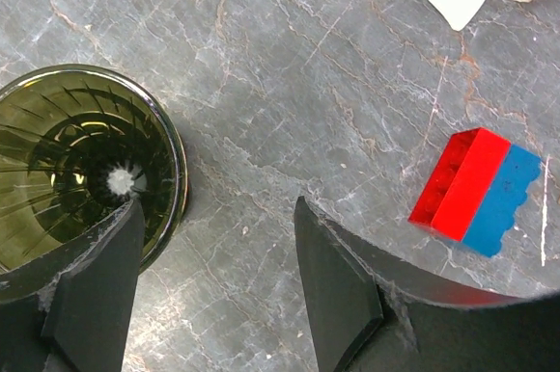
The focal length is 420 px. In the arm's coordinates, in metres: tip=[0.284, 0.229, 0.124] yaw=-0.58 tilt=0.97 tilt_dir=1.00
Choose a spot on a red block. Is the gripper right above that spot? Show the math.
Red block: at (476, 149)
Going straight down, the gripper lands at: (224, 204)
Error right in the picture ≈ 0.142 m
Error up in the picture ≈ 0.030 m
Picture right, in the arm's axes = (cos(yaw), sin(yaw)) = (cos(-0.58), sin(-0.58)) = (0.836, -0.548)
Picture up, in the arm's axes = (-sin(yaw), cos(yaw)) = (0.548, 0.836)
Move = error right * picture right + error up * picture up = 0.142 * (0.836, -0.548) + 0.030 * (0.548, 0.836) = (0.135, -0.053) m
New position = tip + move = (0.284, 0.229) + (0.135, -0.053) = (0.419, 0.176) m
Length of the move = sqrt(0.135^2 + (-0.053)^2) = 0.145 m
Lined up (within 0.02 m)? 0.145 >= 0.02, so no
